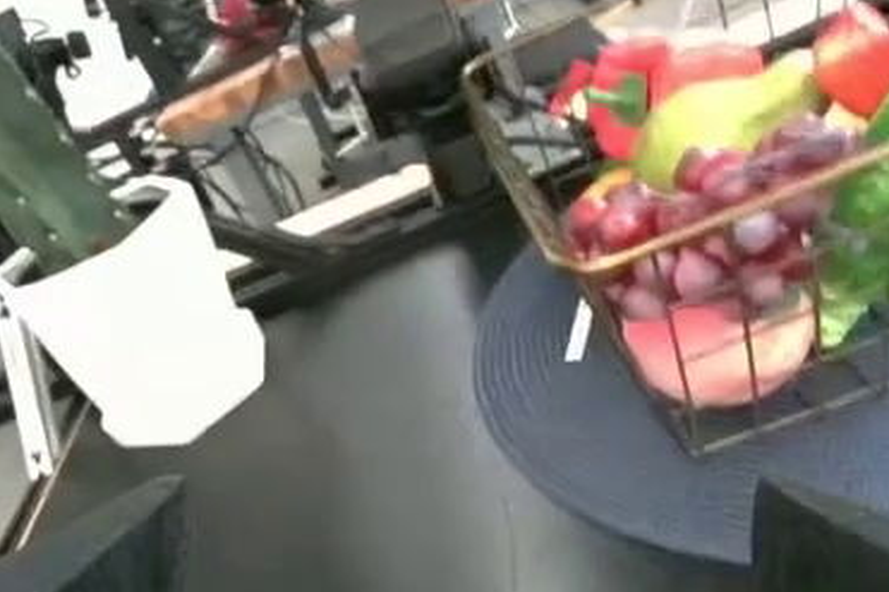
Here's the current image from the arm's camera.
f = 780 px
1. Would a sideways shift to the camera's left take the gripper toward or away from the red pepper at pixel 861,53?
Away from.
2. When listing objects in order starting from the image's left edge, does the red pepper at pixel 861,53 come after or before the gripper?
After.
3. If this photo were printed mirror-reversed across a two-page spread, which page would the green pear be on, left or right?
Left.
4. Which side, right or left, should the arm veer to deliberately nudge the green pear?
Right.
